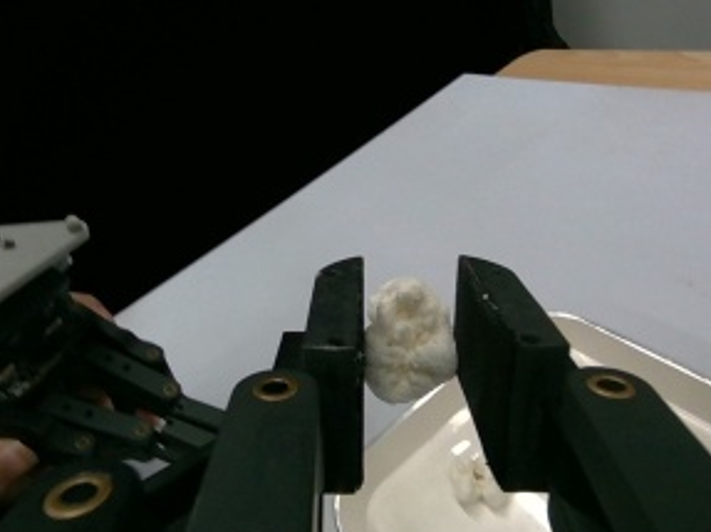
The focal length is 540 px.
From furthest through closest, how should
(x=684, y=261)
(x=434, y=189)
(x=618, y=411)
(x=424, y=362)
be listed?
(x=434, y=189), (x=684, y=261), (x=424, y=362), (x=618, y=411)

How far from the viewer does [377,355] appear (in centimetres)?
8.9

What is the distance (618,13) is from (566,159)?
0.857 m

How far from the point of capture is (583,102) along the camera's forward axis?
0.452 meters

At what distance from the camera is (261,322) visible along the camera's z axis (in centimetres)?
40.6

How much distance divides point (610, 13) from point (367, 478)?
1.133m

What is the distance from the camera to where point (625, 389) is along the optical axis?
6.6 cm

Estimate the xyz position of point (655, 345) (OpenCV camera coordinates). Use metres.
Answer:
(0.141, 0.037, 0.249)

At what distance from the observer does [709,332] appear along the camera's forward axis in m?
0.242

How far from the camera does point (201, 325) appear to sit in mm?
439

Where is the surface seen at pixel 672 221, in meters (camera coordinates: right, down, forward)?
(0.182, -0.026, 0.304)

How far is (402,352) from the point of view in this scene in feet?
0.291

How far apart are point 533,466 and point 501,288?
27 mm

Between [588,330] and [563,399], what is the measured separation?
0.204m

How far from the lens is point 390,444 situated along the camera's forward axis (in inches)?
10.13

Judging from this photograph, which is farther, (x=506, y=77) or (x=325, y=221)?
(x=506, y=77)

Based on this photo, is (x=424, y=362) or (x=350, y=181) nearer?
(x=424, y=362)

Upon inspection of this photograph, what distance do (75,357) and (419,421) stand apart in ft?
0.510

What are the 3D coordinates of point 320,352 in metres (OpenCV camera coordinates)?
(-0.004, 0.011, 0.071)

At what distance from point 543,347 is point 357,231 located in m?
0.382

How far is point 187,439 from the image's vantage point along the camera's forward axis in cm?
21.5

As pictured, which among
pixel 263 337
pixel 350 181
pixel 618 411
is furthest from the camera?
pixel 350 181

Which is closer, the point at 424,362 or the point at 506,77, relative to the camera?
the point at 424,362
